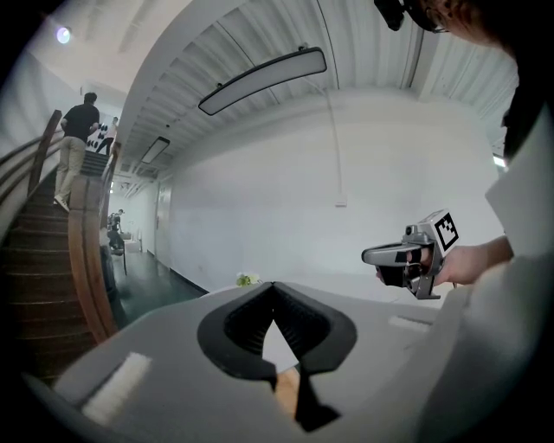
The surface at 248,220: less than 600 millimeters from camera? no
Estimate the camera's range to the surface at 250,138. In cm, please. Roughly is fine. Around 146 centimeters.
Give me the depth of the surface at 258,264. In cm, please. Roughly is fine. Looks like 131 centimeters.
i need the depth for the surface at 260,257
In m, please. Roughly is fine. Approximately 1.30 meters.
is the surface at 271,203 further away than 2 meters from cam no
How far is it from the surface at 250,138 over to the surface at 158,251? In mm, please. My estimate is 3401 millimeters.
